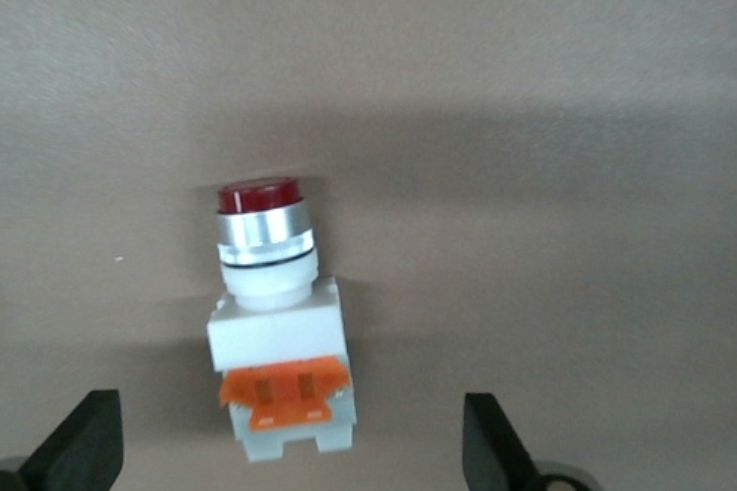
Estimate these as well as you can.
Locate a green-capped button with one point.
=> Not in this picture.
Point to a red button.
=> [279, 320]
